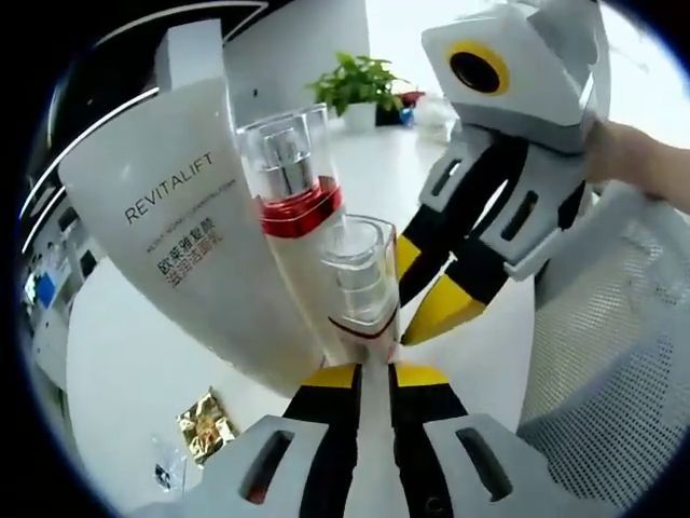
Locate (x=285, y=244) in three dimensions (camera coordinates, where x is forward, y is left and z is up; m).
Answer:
(0.088, 0.033, 0.008)

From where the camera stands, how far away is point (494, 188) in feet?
0.386

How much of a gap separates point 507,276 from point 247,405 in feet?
0.651

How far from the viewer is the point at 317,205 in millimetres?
90

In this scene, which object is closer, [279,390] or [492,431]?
[492,431]

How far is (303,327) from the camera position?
0.355 feet

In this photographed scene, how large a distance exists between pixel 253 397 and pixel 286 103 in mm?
2919

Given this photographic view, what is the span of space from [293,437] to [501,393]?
15.4 cm

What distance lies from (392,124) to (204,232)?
3.524 feet

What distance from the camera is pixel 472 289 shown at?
0.092m

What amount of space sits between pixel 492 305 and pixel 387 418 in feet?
0.445

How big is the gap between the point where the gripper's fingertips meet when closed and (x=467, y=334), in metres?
0.100

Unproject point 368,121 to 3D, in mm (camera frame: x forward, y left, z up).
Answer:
(806, -2, 590)

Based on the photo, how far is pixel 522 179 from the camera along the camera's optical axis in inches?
3.23

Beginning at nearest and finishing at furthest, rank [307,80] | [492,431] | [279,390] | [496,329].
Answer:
[492,431] → [279,390] → [496,329] → [307,80]

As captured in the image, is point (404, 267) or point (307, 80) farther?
point (307, 80)

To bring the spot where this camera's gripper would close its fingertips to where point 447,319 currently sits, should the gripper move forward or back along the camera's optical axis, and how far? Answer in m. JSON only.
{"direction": "back", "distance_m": 0.027}

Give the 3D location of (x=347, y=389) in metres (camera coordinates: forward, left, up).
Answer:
(0.082, 0.008, -0.050)

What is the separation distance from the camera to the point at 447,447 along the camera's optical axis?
4.4 cm

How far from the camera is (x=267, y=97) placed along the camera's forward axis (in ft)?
6.637

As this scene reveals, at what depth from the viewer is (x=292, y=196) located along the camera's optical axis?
0.279 ft

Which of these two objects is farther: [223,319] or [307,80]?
[307,80]

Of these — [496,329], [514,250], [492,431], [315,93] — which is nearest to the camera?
[492,431]

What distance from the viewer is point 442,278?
0.103 metres

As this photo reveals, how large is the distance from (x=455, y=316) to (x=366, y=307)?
1.61 inches

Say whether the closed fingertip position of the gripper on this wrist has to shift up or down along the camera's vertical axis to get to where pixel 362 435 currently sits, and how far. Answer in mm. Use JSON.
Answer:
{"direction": "down", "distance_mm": 65}

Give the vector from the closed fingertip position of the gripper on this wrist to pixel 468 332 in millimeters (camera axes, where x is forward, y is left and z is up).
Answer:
(50, -88, -7)
